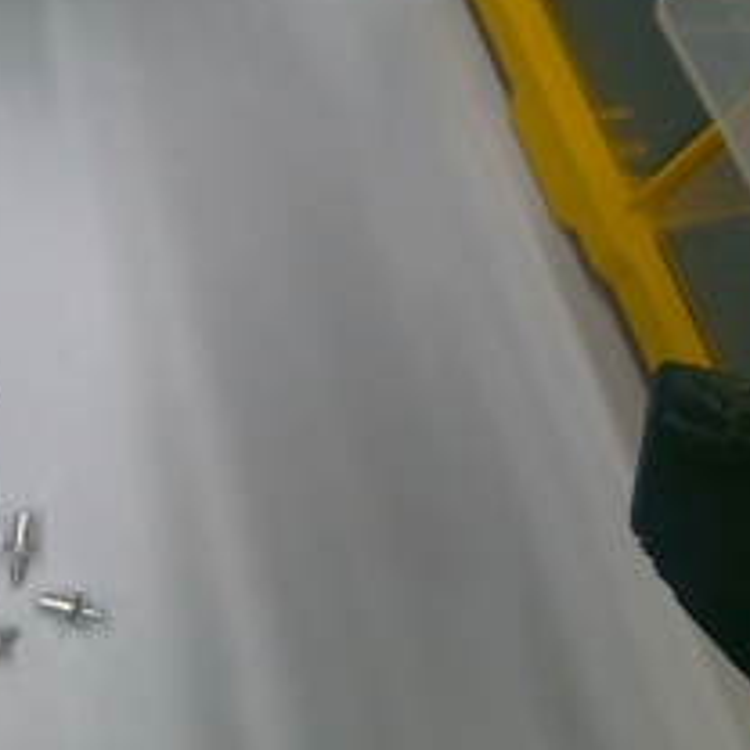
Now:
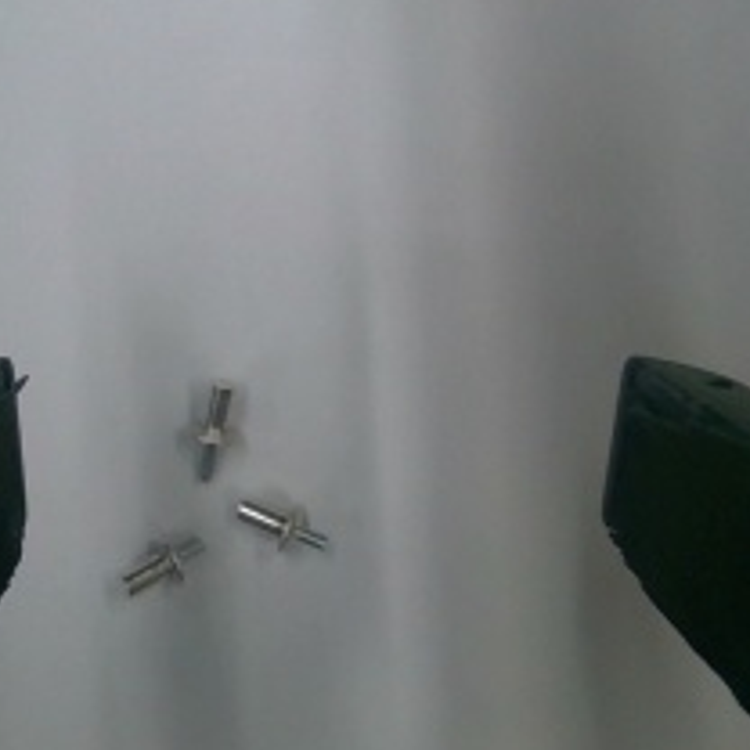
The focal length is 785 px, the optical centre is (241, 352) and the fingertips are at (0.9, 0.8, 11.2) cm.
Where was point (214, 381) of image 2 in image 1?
[22, 510]
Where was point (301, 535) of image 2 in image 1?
[85, 612]
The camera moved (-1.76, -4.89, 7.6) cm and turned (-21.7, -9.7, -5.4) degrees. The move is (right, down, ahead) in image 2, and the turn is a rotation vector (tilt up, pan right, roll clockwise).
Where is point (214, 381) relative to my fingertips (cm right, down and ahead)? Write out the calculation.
Same point in image 1: (22, 510)
Lens distortion: small
Corrected for the turn = (22, 510) rotated by (21.7, 9.7, 5.4) degrees = (162, 194)
Disparity in y = 194 - 381 = -187 px
Pixels from centre = 194 - 352 = -158 px
Depth = (focal length * move down - pixels from centre * move ahead) / disparity = (785 * (-4.89) - (-158) * 7.6) / (-187) = (-3838.65 - (-1200.8)) / (-187) = -2637.85 / (-187) = 14.1 cm
Right of the camera = (x - centre x) * depth / focal length = (214 - 241) * 14.1 / 785 = -0.5 cm
Down from the camera = (y - centre y) * depth / focal length = (381 - 352) * 14.1 / 785 = 0.5 cm
From the fingertips = (right, down, depth) - fingertips = (-0.5, 0.5, 14.1) - (0.9, 0.8, 11.2) = (-1.4, -0.3, 2.9) cm
Would the fingertips close on that exact spot? no
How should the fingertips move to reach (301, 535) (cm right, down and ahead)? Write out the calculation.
Same point in image 1: (85, 612)
Lens distortion: small
Corrected for the turn = (85, 612) rotated by (21.7, 9.7, 5.4) degrees = (217, 295)
Disparity in y = 295 - 535 = -240 px
Pixels from centre = 295 - 352 = -57 px
Depth = (focal length * move down - pixels from centre * move ahead) / disparity = (785 * (-4.89) - (-57) * 7.6) / (-240) = (-3838.65 - (-433.2)) / (-240) = -3405.45 / (-240) = 14.2 cm
Right of the camera = (x - centre x) * depth / focal length = (301 - 241) * 14.2 / 785 = 1.1 cm
Down from the camera = (y - centre y) * depth / focal length = (535 - 352) * 14.2 / 785 = 3.3 cm
From the fingertips = (right, down, depth) - fingertips = (1.1, 3.3, 14.2) - (0.9, 0.8, 11.2) = (0.2, 2.5, 3.0) cm
Would the fingertips close on that exact spot? no
